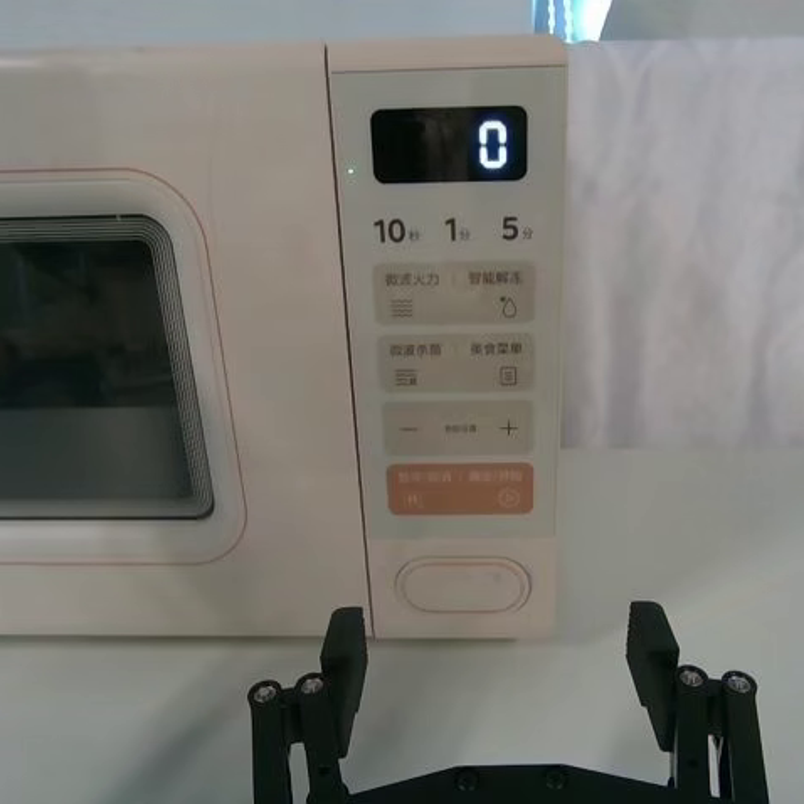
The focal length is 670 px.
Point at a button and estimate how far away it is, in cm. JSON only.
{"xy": [466, 589], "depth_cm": 28.5}
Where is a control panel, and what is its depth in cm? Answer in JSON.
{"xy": [448, 332], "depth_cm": 24.4}
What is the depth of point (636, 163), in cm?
54.7
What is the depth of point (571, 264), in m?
0.575
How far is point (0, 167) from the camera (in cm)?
22.8
